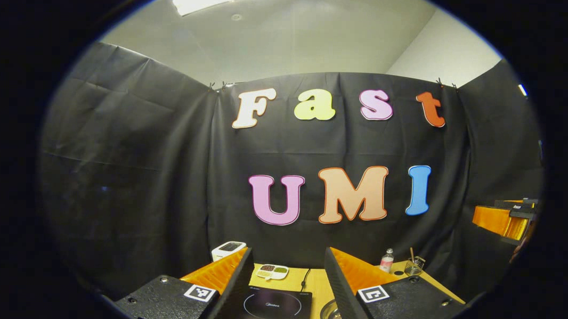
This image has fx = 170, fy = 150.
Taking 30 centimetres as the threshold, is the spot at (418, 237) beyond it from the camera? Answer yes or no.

yes

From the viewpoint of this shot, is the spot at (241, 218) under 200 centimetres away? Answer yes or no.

yes

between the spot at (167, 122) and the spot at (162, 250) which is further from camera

the spot at (167, 122)

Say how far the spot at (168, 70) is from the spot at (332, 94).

101.3 centimetres

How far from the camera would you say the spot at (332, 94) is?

84.6 centimetres

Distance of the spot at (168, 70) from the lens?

72.8 centimetres

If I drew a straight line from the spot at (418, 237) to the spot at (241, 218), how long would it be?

98.3 centimetres

